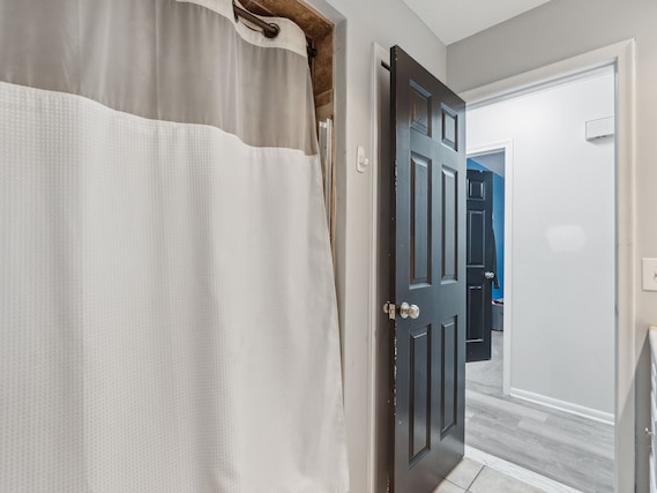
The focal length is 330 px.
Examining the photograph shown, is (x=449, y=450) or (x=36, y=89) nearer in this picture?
(x=36, y=89)

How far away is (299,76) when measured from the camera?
1.32 meters

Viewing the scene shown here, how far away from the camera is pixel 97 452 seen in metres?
0.82

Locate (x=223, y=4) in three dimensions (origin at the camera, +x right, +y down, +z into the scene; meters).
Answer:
(-0.33, -0.78, 1.08)

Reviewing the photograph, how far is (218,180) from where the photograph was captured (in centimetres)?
102

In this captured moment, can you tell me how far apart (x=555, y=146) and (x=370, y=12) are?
76.3 inches

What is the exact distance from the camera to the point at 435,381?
1618 millimetres

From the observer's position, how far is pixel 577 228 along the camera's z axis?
2.41 metres

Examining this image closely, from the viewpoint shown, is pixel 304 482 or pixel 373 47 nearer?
pixel 304 482

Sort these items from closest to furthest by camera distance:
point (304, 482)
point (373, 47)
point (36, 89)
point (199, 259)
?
point (36, 89) → point (199, 259) → point (304, 482) → point (373, 47)

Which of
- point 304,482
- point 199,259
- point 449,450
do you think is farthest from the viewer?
point 449,450

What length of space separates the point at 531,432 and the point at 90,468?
2.45 m

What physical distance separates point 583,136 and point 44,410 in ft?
10.6

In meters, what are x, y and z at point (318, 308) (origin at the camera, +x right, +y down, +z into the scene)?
(-0.04, 0.24, 1.29)

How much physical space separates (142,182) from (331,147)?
72 centimetres

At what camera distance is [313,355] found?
127cm

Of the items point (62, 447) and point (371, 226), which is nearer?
point (62, 447)

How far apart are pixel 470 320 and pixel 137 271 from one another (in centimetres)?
350

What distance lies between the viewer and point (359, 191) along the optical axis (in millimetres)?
1403

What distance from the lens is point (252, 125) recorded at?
47.7 inches

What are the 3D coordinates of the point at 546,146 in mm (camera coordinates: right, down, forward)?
(1739, -799, 2557)

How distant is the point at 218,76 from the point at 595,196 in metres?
2.64

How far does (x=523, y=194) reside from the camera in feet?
8.79
